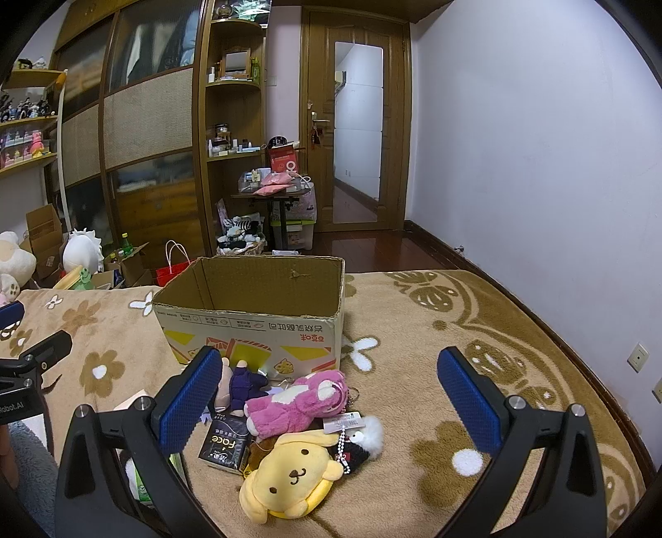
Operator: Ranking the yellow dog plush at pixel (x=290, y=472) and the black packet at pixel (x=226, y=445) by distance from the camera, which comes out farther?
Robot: the black packet
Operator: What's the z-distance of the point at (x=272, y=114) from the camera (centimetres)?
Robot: 159.7 centimeters
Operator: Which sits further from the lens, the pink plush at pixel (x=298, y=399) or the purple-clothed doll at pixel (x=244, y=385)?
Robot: the purple-clothed doll
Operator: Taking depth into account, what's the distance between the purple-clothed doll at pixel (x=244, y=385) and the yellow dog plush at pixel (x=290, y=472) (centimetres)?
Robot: 12.2 centimeters
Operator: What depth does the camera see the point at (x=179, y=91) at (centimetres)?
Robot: 93.0 centimeters
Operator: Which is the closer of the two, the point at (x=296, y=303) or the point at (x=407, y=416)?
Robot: the point at (x=407, y=416)
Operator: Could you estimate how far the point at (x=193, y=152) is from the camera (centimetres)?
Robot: 112.0 centimeters
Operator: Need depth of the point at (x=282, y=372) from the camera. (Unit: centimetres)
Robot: 29.7 centimeters
